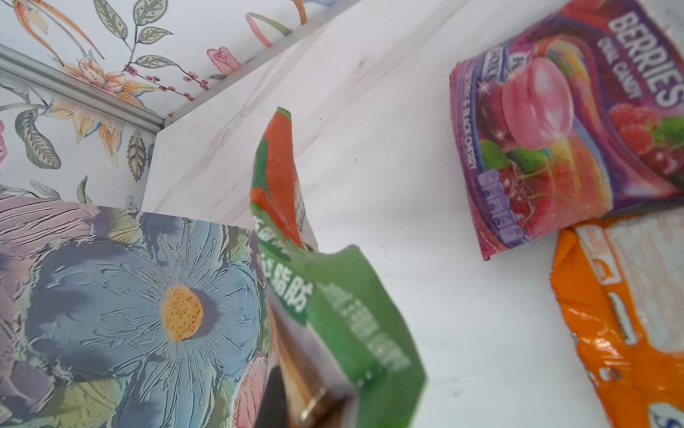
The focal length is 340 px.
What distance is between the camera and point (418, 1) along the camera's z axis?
1.025 ft

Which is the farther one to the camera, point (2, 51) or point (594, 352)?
point (2, 51)

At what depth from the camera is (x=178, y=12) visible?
1.406 ft

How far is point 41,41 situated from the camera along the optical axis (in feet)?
1.520

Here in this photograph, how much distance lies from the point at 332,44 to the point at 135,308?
31.6cm

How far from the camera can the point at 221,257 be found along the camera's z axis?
282mm

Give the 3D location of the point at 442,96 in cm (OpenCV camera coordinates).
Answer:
(7.7, -8.8, 27.7)

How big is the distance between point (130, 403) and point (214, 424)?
0.083m

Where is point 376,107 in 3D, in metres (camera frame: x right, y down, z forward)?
(0.029, -0.094, 0.315)

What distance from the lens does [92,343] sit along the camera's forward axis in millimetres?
176

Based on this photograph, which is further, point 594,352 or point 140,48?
point 140,48

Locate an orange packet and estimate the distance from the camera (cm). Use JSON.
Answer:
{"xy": [679, 378], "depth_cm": 16.4}

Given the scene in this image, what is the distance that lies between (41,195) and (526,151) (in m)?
0.705

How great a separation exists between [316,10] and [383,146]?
24.4 cm

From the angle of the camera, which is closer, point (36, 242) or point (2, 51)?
point (36, 242)

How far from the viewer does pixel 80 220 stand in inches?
7.72

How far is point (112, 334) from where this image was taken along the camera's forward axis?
187 millimetres

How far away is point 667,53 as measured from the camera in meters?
0.180
